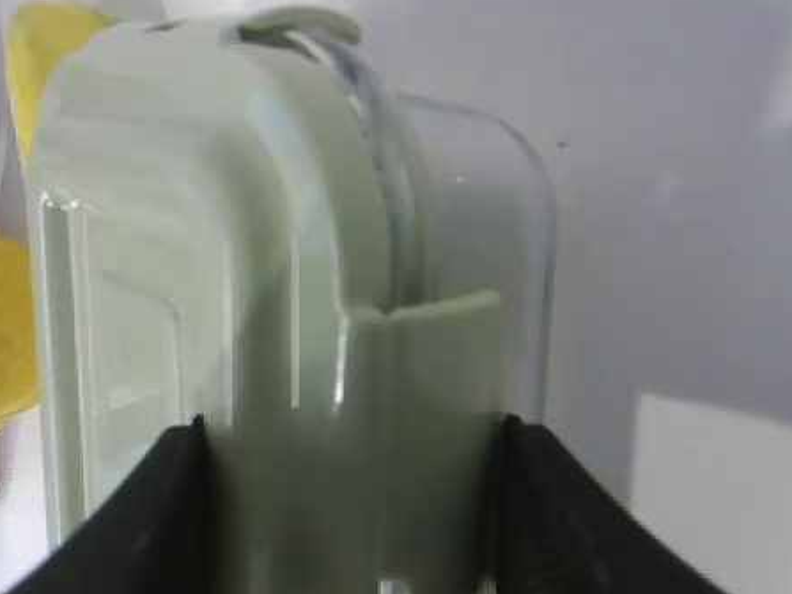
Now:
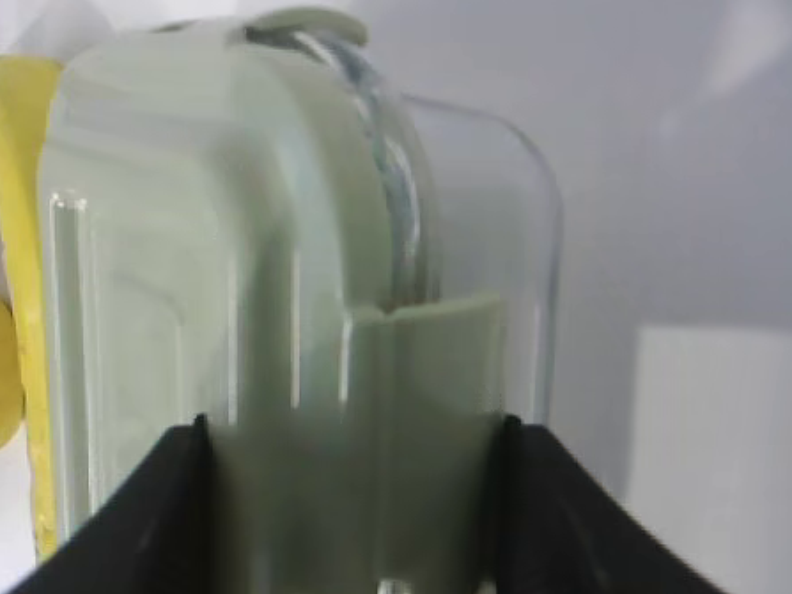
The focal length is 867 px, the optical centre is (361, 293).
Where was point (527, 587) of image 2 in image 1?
on the gripper
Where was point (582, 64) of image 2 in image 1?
[665, 26]
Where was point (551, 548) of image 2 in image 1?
on the gripper
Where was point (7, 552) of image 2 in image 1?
[39, 510]
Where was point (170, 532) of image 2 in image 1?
on the gripper
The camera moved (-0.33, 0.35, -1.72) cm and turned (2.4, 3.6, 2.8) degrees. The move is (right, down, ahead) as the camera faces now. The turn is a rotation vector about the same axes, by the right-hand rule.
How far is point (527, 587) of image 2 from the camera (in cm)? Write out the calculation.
In image 1: it moves with the camera, so can't triangulate
Depth ≈ 9.8 cm
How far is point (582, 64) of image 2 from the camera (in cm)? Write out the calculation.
In image 1: (665, 26)
Lens distortion: small
Corrected for the turn = (665, 26) rotated by (-2.4, -3.6, -2.8) degrees = (590, 57)
Parallax in x = 590 - 582 = 8 px, too small to triangulate
Depth ≈ 14.8 cm
